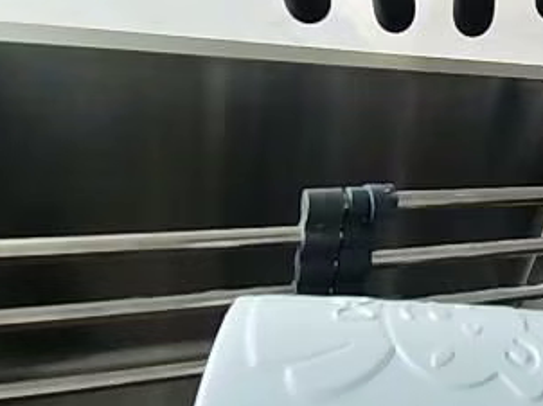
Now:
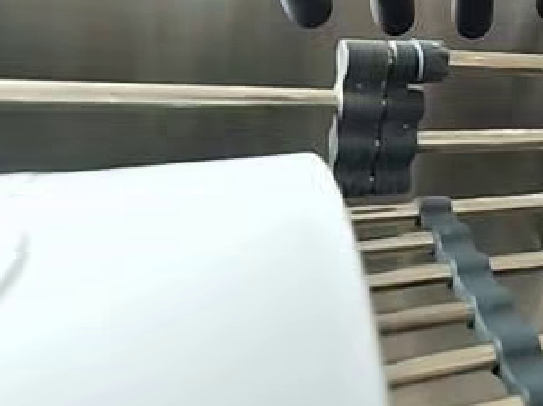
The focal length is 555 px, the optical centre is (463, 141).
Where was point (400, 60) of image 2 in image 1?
[354, 205]
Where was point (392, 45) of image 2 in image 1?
[348, 193]
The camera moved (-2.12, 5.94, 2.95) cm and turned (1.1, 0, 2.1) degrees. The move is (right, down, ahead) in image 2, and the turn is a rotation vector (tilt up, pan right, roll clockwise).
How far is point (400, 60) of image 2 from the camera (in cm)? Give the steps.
In image 1: (354, 205)
Lens distortion: small
Without the rotation = (354, 205) rotated by (-1.1, 0, -2.1) degrees = (356, 220)
Disparity in y = 220 - 60 = 160 px
Pixels from centre = 220 - 141 = 79 px
Depth = (focal length · move down - pixels from centre · move ahead) / disparity = (555 · 5.94 - 79 · 2.95) / 160 = (3296.7 - 233.05) / 160 = 3063.65 / 160 = 19.1 cm
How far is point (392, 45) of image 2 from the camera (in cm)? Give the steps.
In image 1: (348, 193)
Lens distortion: small
Without the rotation = (348, 193) rotated by (-1.1, 0, -2.1) degrees = (350, 208)
Disparity in y = 208 - 45 = 163 px
Pixels from centre = 208 - 141 = 67 px
Depth = (focal length · move down - pixels from centre · move ahead) / disparity = (555 · 5.94 - 67 · 2.95) / 163 = (3296.7 - 197.65) / 163 = 3099.05 / 163 = 19.0 cm
